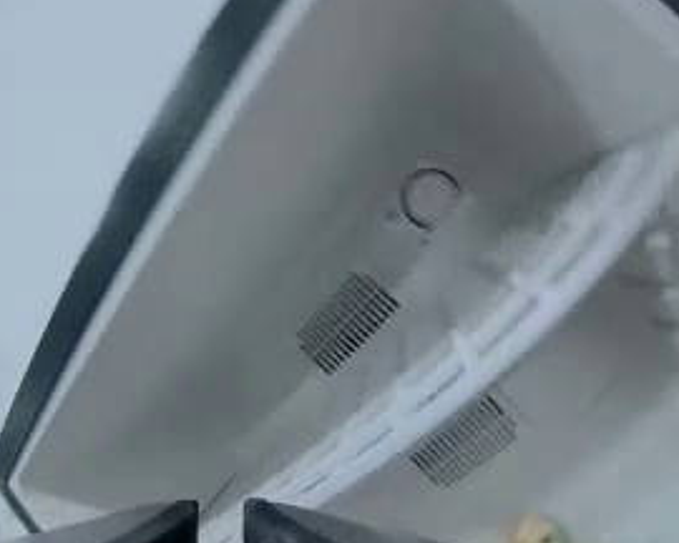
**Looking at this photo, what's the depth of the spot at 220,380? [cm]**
29.6

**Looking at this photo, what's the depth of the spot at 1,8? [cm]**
59.8

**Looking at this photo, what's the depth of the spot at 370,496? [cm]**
34.4

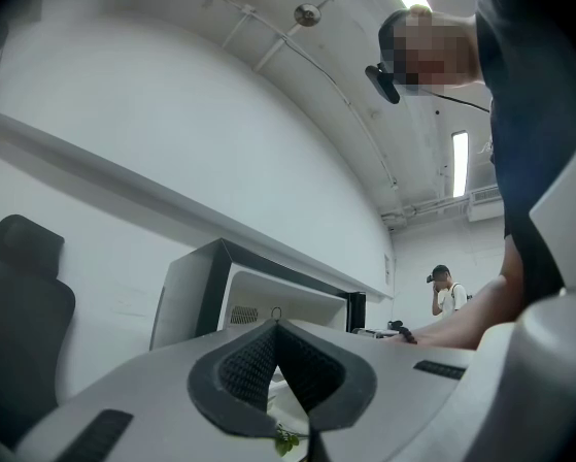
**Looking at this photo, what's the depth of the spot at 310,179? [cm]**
124.2

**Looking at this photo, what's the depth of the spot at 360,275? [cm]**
154.9

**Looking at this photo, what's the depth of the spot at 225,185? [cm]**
69.9

